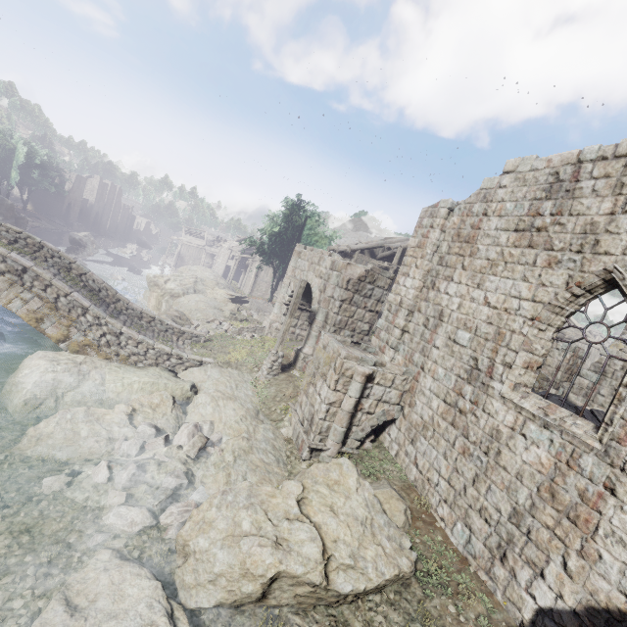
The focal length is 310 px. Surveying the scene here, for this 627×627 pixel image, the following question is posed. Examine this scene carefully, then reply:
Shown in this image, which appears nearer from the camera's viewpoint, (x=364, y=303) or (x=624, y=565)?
(x=624, y=565)

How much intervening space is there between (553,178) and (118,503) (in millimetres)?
13186

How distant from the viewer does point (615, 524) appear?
5.22m

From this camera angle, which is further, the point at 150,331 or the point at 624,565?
the point at 150,331

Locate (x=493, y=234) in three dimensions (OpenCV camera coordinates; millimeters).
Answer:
(5085, -2231, 8867)

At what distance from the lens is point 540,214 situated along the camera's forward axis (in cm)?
782

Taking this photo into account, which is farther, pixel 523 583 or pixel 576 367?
pixel 576 367

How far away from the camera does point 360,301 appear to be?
50.5 ft

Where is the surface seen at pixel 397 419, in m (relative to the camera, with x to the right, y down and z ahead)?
(2.77, 3.51, 10.35)

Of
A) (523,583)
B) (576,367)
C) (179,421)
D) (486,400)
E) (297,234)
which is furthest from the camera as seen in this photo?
(297,234)

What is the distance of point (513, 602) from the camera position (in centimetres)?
611

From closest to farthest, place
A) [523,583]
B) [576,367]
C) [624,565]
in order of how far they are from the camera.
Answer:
1. [624,565]
2. [523,583]
3. [576,367]

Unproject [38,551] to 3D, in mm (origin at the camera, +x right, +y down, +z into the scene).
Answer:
(-5458, 4719, 6227)

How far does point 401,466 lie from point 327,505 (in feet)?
14.1

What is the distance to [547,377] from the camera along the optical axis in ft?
48.6

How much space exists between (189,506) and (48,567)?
2.57 meters

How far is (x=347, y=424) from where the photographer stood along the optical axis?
9.62m

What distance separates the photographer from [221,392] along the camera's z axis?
12.5 m

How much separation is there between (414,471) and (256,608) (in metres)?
5.23

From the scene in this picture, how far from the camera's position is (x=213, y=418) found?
1120 centimetres

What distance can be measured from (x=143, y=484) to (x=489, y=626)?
8.15 metres

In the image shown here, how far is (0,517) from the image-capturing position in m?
6.72

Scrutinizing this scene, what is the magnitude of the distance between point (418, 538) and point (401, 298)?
23.1ft
